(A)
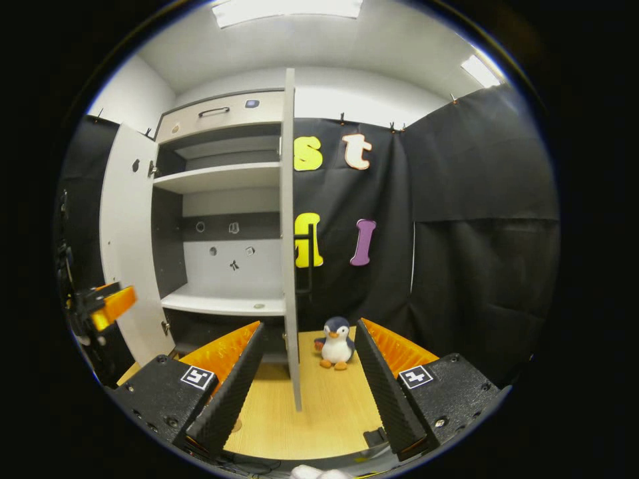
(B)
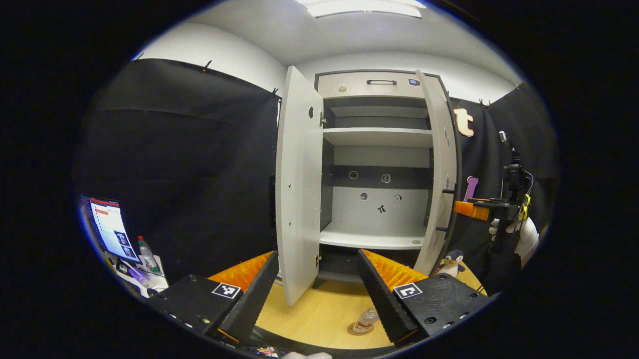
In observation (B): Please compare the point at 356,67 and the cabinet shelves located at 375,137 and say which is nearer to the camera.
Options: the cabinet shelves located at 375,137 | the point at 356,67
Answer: the cabinet shelves located at 375,137
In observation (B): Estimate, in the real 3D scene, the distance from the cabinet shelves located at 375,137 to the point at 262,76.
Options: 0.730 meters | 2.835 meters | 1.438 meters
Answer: 1.438 meters
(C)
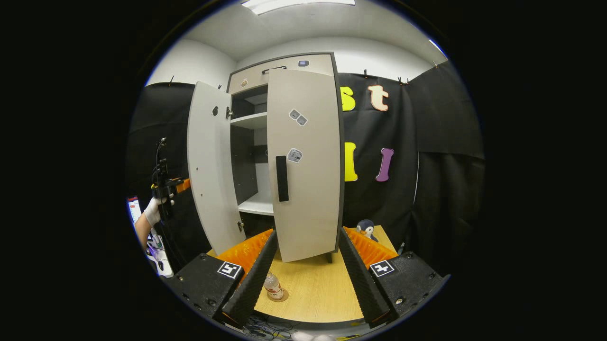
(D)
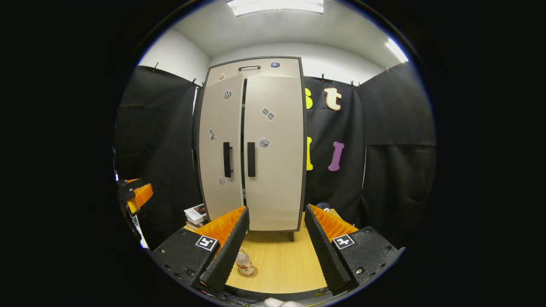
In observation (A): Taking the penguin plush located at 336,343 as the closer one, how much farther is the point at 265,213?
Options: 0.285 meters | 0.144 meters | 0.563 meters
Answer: 0.144 meters
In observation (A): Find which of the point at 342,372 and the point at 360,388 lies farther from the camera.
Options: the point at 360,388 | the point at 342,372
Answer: the point at 342,372
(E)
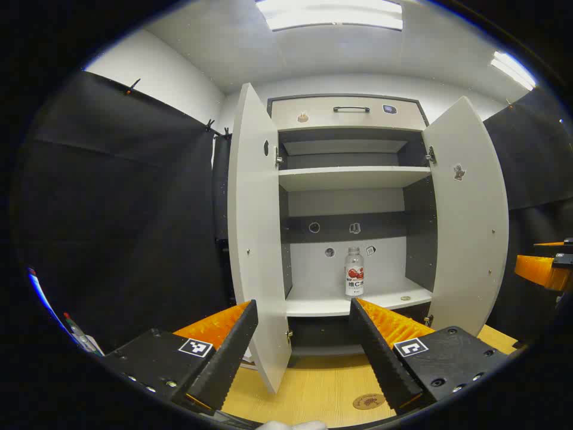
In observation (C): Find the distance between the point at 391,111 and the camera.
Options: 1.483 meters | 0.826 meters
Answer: 0.826 meters
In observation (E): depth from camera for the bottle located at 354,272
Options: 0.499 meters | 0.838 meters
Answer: 0.499 meters
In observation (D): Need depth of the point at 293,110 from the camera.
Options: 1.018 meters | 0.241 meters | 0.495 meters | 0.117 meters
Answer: 0.495 meters
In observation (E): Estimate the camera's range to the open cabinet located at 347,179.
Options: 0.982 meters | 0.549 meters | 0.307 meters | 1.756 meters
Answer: 0.549 meters
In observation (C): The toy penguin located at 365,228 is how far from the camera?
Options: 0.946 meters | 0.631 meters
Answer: 0.631 meters
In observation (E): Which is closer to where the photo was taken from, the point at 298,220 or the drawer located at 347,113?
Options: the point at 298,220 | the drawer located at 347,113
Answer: the drawer located at 347,113
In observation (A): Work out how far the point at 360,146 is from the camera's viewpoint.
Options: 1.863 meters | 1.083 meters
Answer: 1.083 meters
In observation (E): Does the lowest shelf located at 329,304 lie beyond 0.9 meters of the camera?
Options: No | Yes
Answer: No
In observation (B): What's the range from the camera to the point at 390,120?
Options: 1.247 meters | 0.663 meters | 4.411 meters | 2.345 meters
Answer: 0.663 meters
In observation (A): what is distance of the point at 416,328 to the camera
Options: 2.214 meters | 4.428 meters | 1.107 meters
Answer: 1.107 meters
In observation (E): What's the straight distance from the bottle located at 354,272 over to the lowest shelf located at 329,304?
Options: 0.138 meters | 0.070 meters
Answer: 0.138 meters
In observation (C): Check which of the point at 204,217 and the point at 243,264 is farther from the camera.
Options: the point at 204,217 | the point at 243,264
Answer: the point at 204,217
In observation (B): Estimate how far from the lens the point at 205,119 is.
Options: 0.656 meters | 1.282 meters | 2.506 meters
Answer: 0.656 meters
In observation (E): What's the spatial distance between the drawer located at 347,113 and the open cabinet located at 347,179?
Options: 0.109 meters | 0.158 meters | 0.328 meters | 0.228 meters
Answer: 0.228 meters
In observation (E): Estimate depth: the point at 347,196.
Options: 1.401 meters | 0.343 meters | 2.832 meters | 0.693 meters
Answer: 0.693 meters
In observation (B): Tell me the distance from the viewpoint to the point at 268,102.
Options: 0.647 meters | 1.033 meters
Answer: 1.033 meters
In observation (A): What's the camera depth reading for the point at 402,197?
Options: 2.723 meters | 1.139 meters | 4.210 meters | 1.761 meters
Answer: 1.139 meters
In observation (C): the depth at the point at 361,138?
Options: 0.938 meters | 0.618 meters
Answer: 0.938 meters
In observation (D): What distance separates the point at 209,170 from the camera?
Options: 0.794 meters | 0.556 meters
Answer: 0.556 meters
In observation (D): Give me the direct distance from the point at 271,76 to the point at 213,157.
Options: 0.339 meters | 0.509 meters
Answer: 0.509 meters
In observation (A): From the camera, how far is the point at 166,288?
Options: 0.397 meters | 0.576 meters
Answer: 0.576 meters
